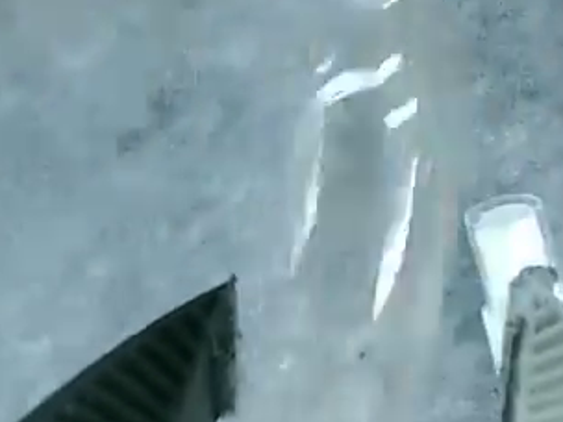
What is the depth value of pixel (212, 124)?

about 19 centimetres

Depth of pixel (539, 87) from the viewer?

about 18 centimetres

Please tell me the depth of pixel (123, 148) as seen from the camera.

about 19 centimetres

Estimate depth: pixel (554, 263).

about 20 centimetres

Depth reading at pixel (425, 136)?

about 19 centimetres

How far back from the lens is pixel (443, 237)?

about 20 centimetres

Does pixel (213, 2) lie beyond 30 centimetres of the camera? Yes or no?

no

